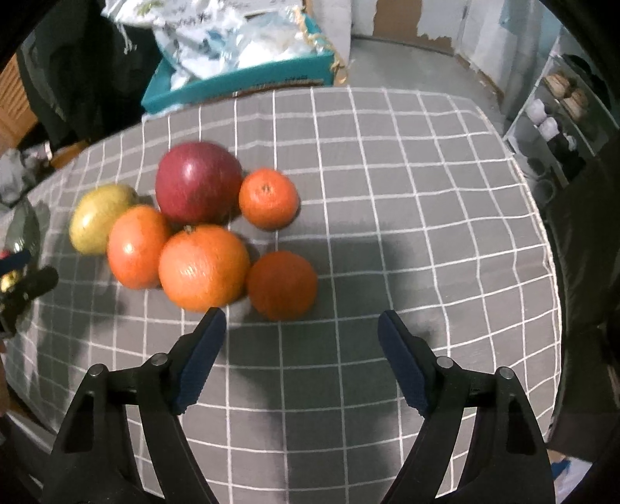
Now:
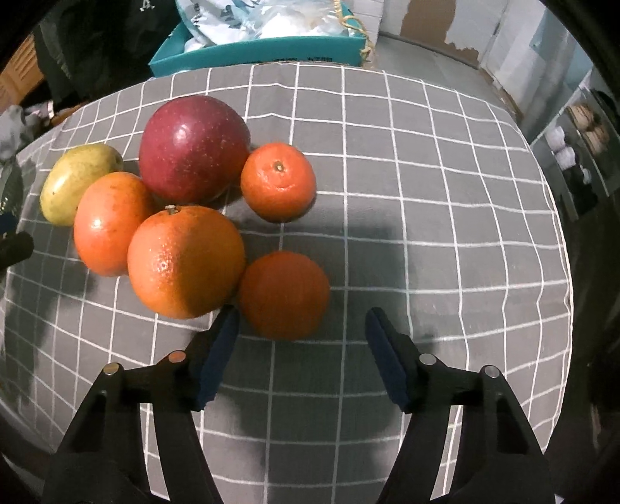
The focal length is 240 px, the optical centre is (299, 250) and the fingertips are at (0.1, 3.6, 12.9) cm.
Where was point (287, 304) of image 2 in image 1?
[284, 294]
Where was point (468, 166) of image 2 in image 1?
[433, 158]
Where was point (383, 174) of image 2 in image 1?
[355, 179]
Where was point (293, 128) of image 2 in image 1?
[276, 150]
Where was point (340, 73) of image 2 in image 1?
[309, 98]
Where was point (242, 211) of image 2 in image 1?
[243, 225]
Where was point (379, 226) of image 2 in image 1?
[355, 222]
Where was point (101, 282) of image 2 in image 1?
[132, 297]
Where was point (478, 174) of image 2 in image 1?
[442, 164]
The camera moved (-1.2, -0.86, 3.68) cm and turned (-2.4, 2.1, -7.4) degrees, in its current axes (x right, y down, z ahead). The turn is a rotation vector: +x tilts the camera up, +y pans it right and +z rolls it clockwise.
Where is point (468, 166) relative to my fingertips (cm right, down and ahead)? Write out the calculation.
Match in image 1: (433, 158)
Lens distortion: too large to triangulate
Estimated depth ≈ 15.6 cm
Right of the camera ≈ 14.2 cm
Down from the camera ≈ -7.1 cm
Offset = (right, down, depth) - fingertips = (14.2, -7.1, 15.6) - (0.1, 3.6, 12.9) = (14.1, -10.7, 2.7) cm
If I closed now, would that point be between the fingertips? no
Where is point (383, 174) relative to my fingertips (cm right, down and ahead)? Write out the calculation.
Match in image 1: (355, 179)
Lens distortion: too large to triangulate
Estimated depth ≈ 16.1 cm
Right of the camera ≈ 6.1 cm
Down from the camera ≈ -5.6 cm
Offset = (right, down, depth) - fingertips = (6.1, -5.6, 16.1) - (0.1, 3.6, 12.9) = (6.0, -9.2, 3.2) cm
If I closed now, would that point be between the fingertips? no
